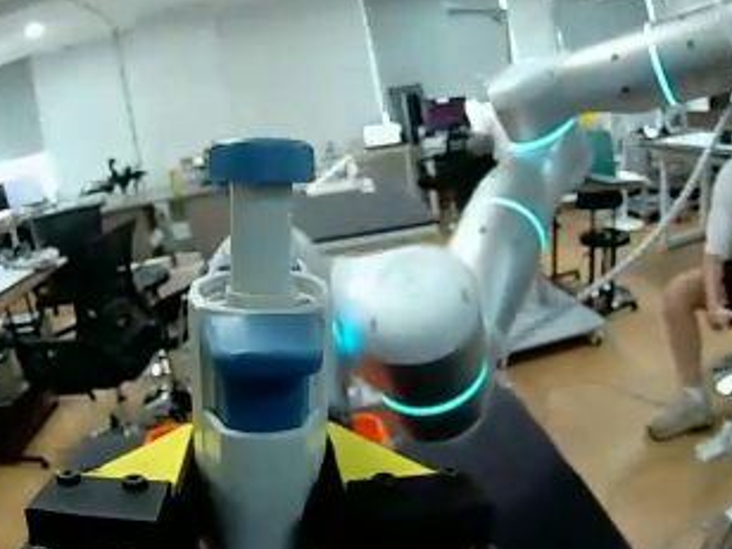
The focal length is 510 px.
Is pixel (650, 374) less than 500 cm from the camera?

Yes.

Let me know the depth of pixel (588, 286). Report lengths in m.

2.843 m.

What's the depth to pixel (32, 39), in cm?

370.9 cm.

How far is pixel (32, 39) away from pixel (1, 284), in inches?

136.8 in.

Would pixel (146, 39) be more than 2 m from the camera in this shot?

Yes.

